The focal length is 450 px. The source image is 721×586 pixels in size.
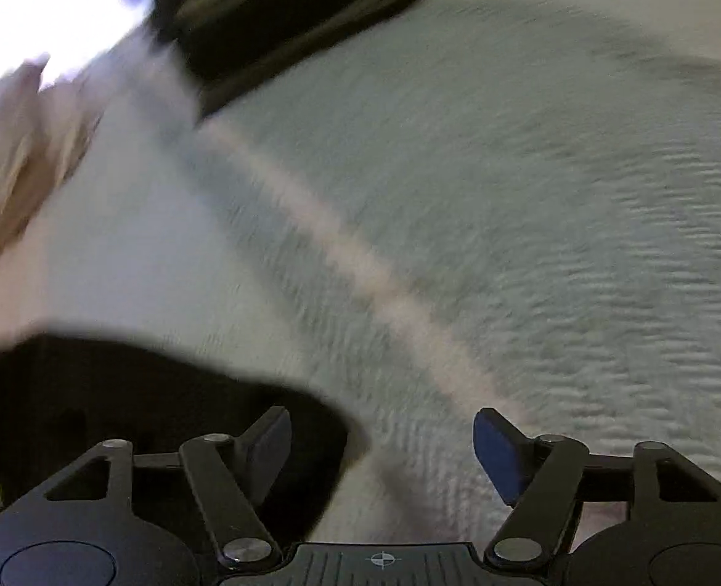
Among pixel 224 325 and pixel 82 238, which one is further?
pixel 82 238

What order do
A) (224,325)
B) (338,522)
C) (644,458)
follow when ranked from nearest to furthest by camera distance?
(644,458) < (338,522) < (224,325)

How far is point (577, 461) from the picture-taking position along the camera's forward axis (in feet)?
0.266

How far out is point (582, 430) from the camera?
185 mm

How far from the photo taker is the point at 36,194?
1.963 ft

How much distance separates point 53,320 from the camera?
43.4cm

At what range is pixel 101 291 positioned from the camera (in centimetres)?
42.2

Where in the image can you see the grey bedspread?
[569, 251]

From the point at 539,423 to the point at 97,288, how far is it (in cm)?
43.6

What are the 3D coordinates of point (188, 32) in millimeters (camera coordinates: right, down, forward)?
(-200, -304, 443)

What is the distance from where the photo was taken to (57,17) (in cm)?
115.4

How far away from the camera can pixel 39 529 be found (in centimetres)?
5.1

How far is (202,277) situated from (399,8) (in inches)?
16.78

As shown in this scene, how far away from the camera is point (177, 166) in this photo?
0.494m

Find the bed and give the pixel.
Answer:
(342, 117)

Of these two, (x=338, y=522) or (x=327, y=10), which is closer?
(x=338, y=522)

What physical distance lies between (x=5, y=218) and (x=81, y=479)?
75.1 cm

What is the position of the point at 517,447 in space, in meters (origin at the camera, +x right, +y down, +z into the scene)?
(0.036, 0.035, 0.095)

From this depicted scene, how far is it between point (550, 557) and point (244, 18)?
0.561 metres
